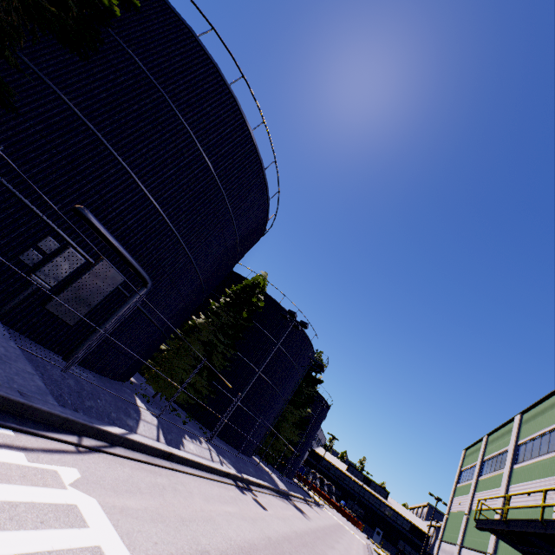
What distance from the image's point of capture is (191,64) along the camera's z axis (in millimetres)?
11430

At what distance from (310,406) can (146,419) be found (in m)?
36.7

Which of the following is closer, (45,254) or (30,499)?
(30,499)

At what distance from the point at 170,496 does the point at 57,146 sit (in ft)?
34.4

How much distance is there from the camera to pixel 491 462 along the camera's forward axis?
2520 cm

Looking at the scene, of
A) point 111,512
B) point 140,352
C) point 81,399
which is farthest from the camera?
point 140,352

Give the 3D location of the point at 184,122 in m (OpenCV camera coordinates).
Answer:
(-3.77, -6.27, 11.23)

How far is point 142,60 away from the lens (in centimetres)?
1038

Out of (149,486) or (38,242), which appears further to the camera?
(38,242)

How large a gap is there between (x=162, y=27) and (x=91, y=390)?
13730 mm

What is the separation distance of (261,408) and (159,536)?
22.4 meters

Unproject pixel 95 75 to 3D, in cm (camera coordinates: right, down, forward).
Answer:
(-622, -690, 950)

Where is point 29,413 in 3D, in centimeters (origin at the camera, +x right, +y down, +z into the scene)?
(-428, 234, 478)

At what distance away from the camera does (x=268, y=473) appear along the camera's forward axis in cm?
2675

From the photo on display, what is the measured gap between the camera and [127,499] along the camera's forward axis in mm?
4902

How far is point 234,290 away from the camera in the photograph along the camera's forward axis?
19766mm

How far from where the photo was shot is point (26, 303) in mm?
8586

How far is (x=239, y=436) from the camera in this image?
79.3ft

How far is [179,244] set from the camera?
1223 cm

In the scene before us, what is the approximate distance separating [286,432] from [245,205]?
105 feet

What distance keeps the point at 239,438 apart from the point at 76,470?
73.5ft

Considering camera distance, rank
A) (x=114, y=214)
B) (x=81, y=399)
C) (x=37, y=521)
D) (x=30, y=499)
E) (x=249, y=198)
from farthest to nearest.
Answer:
(x=249, y=198), (x=114, y=214), (x=81, y=399), (x=30, y=499), (x=37, y=521)
